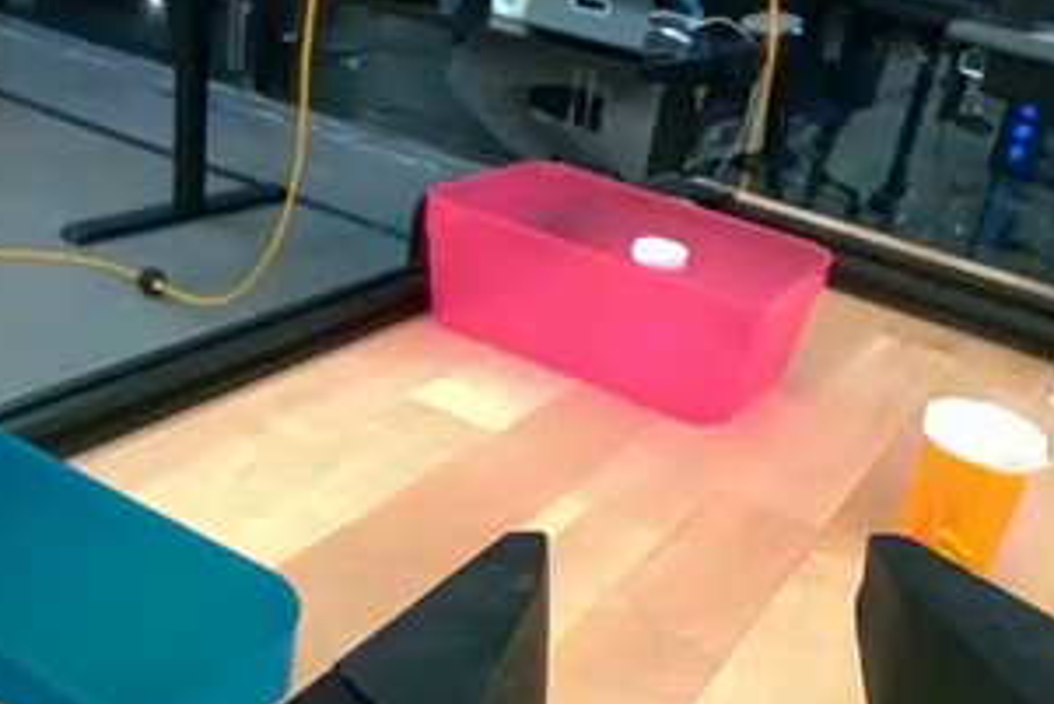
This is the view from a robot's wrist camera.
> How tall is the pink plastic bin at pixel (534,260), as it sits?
6.9 cm
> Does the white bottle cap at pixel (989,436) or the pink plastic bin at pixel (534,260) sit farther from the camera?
The pink plastic bin
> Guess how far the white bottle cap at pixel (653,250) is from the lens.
61.2 cm
